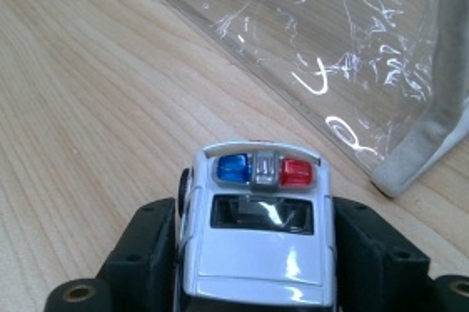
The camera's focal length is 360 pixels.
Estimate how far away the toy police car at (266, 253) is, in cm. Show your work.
Real size ≈ 3.2 cm
Opposite edges: (179, 253), (334, 253)
Apparent size = 334 - 179 = 155 px
Distance from the camera = focal length × real size / apparent size = 360 × 3.2 / 155 = 7.4 cm
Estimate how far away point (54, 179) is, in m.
0.125
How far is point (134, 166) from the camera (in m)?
0.128
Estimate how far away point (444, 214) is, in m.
0.119
